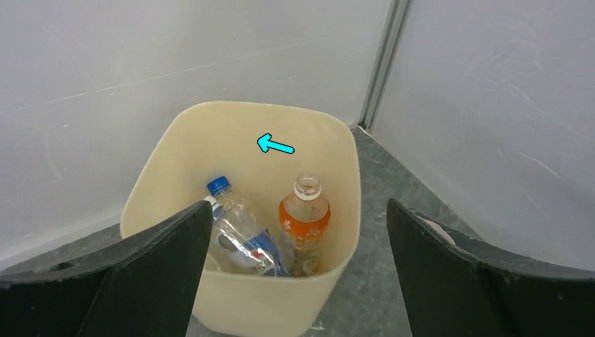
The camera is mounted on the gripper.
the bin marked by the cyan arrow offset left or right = left by 5.1 cm
